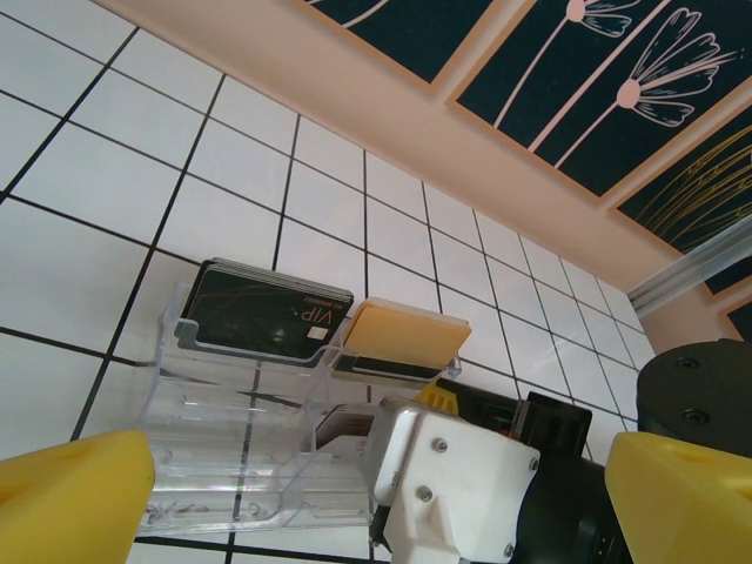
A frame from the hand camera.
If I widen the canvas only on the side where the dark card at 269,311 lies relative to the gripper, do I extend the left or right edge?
left
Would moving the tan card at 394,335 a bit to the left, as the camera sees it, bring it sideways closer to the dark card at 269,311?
yes
